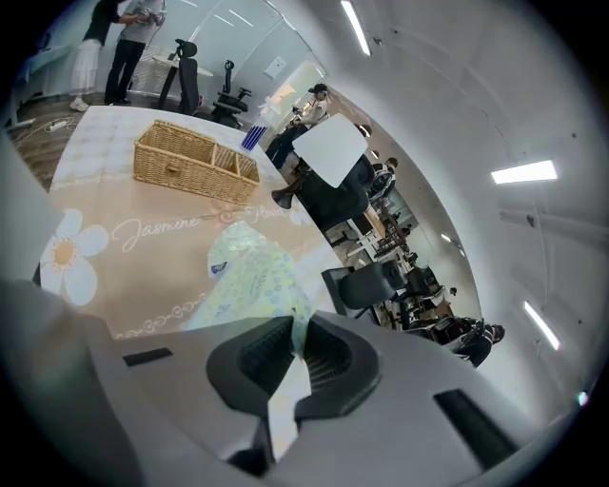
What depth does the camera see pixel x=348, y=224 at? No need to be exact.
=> 3720 mm
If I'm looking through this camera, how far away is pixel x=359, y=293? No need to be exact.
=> 444 mm
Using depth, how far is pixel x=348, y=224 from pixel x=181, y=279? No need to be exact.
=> 3839 mm
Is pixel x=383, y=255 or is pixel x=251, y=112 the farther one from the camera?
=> pixel x=383, y=255
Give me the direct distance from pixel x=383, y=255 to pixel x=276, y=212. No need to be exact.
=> 3943 mm
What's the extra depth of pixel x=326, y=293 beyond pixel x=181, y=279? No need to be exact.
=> 253 mm
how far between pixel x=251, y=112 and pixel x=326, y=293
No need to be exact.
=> 4174 mm
